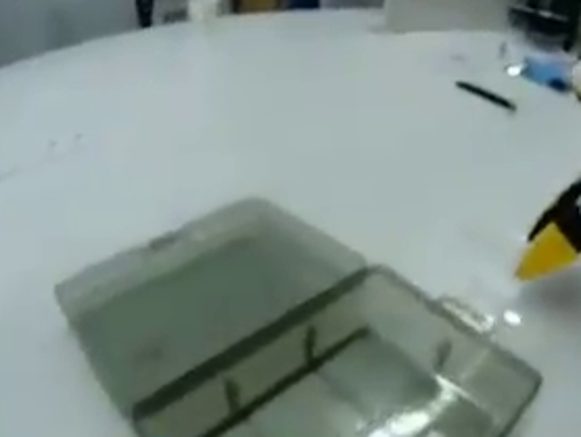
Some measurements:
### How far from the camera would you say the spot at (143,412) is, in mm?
Somewhere near 175 mm.

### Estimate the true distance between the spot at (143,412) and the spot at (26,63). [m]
About 0.959 m.

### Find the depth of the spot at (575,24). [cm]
The spot at (575,24) sits about 157.8 cm away.

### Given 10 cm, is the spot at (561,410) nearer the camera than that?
No.

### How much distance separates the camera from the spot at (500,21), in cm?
144.7 cm.

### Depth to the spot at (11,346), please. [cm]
Roughly 24.7 cm from the viewpoint.

